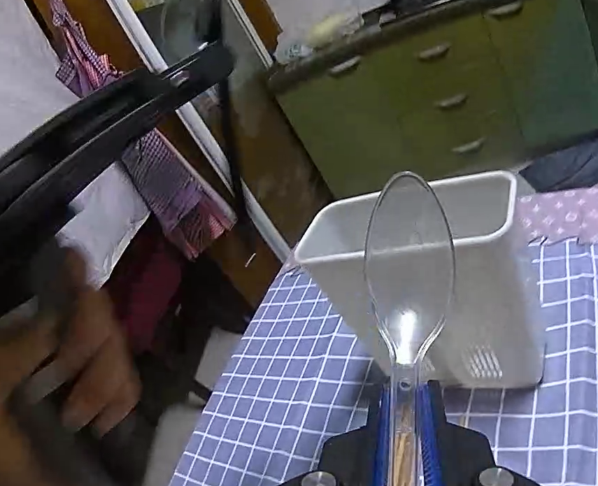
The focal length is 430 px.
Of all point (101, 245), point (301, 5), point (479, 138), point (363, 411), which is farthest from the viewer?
point (301, 5)

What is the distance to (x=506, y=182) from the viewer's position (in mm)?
234

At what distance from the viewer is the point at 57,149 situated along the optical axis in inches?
4.74

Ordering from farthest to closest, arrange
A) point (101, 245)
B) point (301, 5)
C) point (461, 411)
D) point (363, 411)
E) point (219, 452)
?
point (301, 5) > point (101, 245) > point (219, 452) > point (363, 411) > point (461, 411)

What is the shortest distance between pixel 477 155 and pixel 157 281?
54.59 inches

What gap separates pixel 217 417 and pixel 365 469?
0.41 meters

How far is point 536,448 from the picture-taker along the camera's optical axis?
239 mm

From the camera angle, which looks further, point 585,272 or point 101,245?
point 101,245

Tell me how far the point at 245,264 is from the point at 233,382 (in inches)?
43.80

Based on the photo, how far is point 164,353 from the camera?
1.46 metres

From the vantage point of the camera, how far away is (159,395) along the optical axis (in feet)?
6.18

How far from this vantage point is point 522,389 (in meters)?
0.28

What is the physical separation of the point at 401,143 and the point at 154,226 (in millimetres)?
1048

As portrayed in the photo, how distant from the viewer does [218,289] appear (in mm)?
1769

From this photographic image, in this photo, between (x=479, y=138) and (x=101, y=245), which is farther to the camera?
(x=479, y=138)

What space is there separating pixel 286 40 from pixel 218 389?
172.1 centimetres

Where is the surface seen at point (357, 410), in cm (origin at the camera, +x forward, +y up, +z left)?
(35.9, -14.8, -4.8)

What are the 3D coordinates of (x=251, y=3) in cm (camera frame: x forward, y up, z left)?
(183.7, 113.9, 28.4)

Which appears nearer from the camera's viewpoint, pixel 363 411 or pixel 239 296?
pixel 363 411

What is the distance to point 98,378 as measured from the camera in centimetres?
16.0

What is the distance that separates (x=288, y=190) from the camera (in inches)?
65.42

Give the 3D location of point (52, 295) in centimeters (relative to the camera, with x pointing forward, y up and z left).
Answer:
(15.1, -1.7, 10.0)
